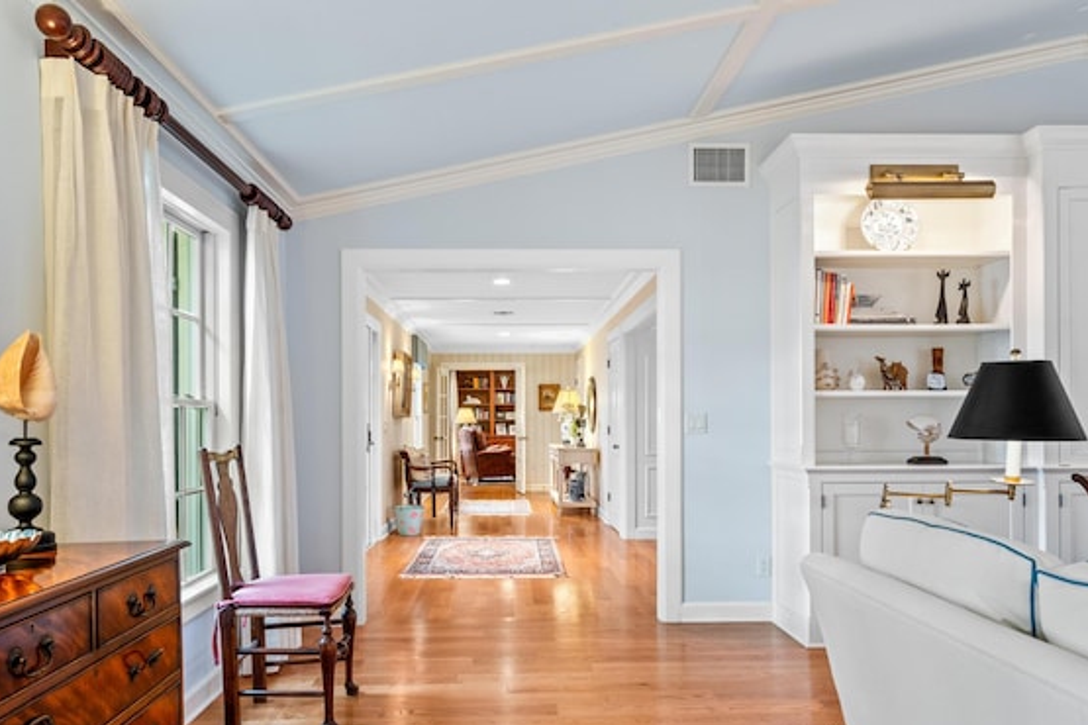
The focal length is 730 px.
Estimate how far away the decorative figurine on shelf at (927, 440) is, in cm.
394.3
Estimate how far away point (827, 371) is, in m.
4.11
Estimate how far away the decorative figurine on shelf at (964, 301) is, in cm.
411.3
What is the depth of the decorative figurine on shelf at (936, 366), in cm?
407.8
